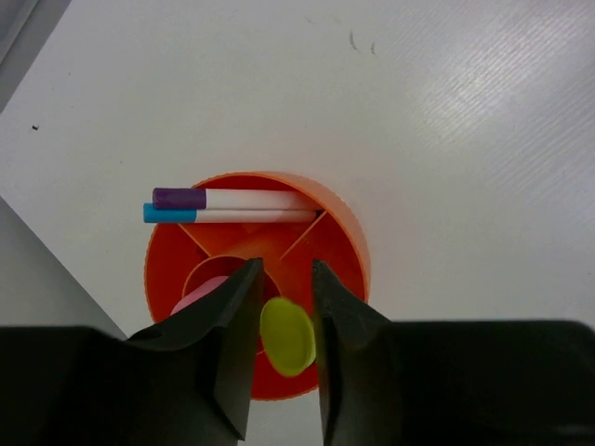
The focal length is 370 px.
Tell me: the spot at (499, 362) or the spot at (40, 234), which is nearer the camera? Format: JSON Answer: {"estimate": "spot at (499, 362)"}
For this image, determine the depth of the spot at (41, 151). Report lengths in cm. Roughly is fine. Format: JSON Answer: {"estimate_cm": 36}
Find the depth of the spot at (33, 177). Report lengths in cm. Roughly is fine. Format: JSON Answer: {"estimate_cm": 37}
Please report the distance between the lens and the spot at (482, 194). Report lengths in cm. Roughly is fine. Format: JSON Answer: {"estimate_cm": 27}
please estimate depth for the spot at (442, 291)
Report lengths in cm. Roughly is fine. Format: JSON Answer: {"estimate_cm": 29}
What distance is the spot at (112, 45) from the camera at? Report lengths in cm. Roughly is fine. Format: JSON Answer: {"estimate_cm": 32}
